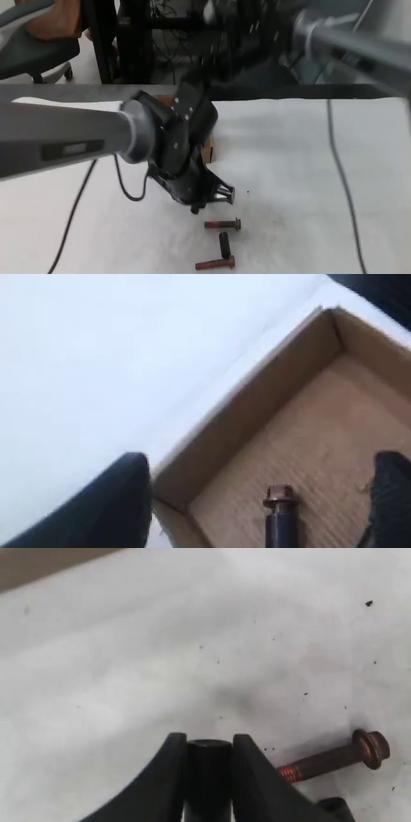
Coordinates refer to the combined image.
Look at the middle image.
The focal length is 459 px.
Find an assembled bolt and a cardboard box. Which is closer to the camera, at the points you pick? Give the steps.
Assembled bolt: pixel (280, 543), depth ≈ 25.3 cm
Cardboard box: pixel (245, 406), depth ≈ 29.2 cm
Compare the depths: 25.3 < 29.2
Answer: assembled bolt
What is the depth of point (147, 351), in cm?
38.1
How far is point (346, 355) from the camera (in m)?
0.309
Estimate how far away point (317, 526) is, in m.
0.265
